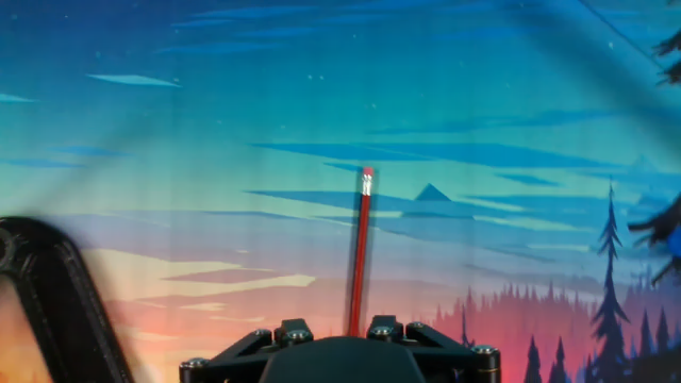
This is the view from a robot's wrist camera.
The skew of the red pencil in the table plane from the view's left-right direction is 85°.
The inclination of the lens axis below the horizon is 88°.
